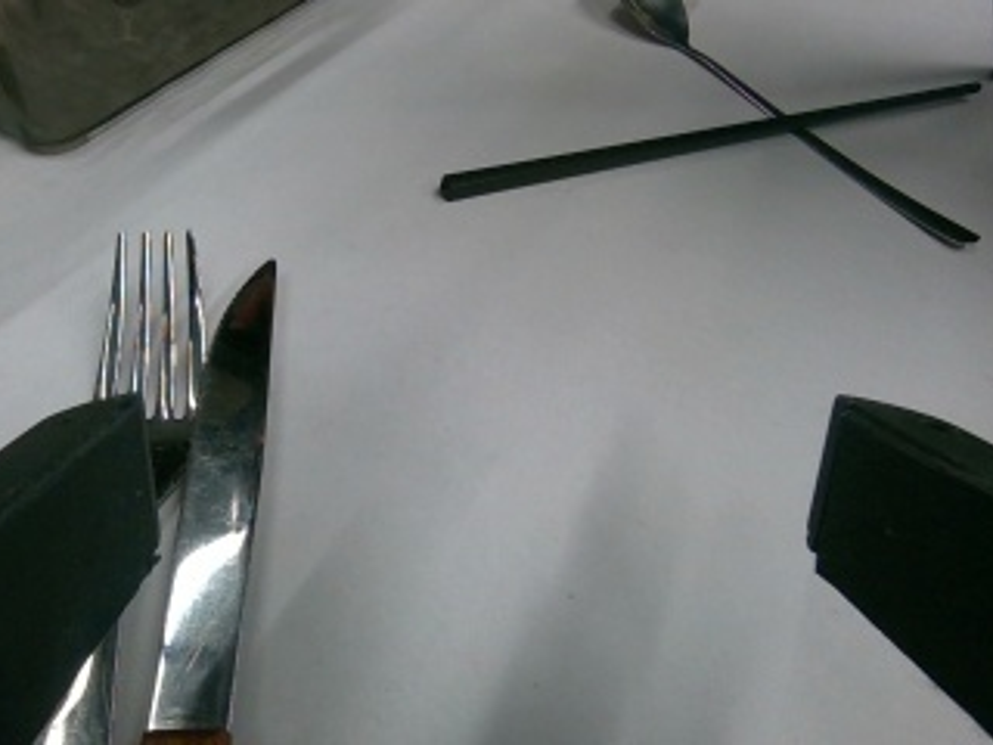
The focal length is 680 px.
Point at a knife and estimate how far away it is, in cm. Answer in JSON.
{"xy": [218, 467], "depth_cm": 13.5}
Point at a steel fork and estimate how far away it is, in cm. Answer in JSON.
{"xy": [150, 327], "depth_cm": 16.0}
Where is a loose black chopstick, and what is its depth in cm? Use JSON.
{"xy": [693, 141], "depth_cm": 22.9}
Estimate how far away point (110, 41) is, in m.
0.192
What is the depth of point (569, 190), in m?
0.210
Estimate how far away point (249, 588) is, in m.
0.126
